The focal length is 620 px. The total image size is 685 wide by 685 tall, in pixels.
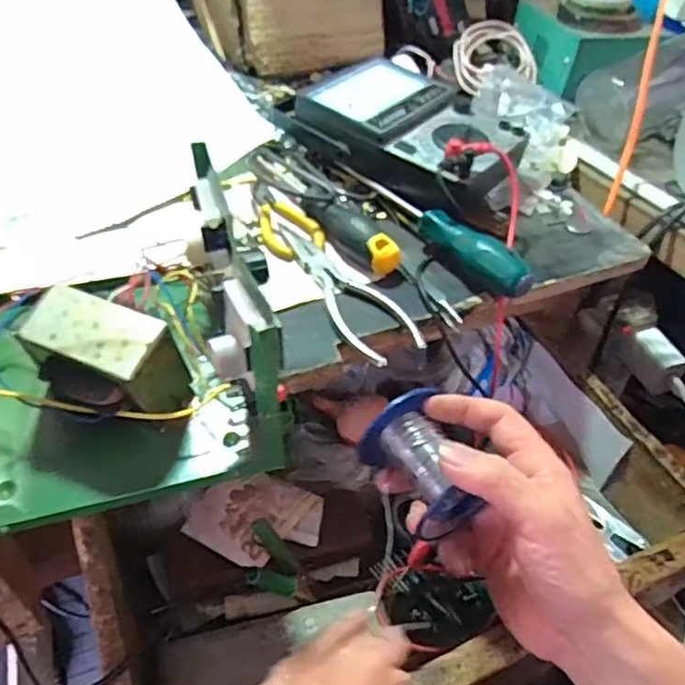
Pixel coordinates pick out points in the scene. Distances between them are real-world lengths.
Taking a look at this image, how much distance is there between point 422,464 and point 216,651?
0.605ft

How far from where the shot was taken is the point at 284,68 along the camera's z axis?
1.994 feet

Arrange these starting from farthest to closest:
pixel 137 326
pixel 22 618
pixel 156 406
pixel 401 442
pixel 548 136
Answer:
pixel 548 136, pixel 22 618, pixel 401 442, pixel 156 406, pixel 137 326

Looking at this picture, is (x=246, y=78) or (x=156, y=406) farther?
(x=246, y=78)

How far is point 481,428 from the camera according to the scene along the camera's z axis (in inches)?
14.82

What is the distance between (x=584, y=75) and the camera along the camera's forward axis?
0.574m

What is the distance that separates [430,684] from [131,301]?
0.849 feet

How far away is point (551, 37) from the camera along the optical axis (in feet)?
1.988

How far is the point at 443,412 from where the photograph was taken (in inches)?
14.81

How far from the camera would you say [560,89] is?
60.1cm

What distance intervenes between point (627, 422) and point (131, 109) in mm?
470

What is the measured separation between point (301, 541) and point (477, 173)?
0.965 ft

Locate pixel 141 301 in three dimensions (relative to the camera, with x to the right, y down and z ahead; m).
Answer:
(-0.107, -0.022, 0.326)

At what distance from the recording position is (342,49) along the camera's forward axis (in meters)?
0.620

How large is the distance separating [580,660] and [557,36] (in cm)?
54.3

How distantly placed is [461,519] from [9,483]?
248 mm

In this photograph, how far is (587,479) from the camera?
20.12 inches

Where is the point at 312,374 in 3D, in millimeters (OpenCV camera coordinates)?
(-18, 20, 378)

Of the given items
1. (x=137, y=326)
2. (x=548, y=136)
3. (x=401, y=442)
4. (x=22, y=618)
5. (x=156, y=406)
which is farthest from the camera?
(x=548, y=136)

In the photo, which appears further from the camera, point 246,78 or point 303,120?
point 246,78

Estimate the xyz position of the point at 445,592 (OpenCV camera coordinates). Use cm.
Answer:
(7.5, 18.3, 45.3)

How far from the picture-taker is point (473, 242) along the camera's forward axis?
42.3 cm

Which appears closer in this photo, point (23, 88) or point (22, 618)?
point (22, 618)
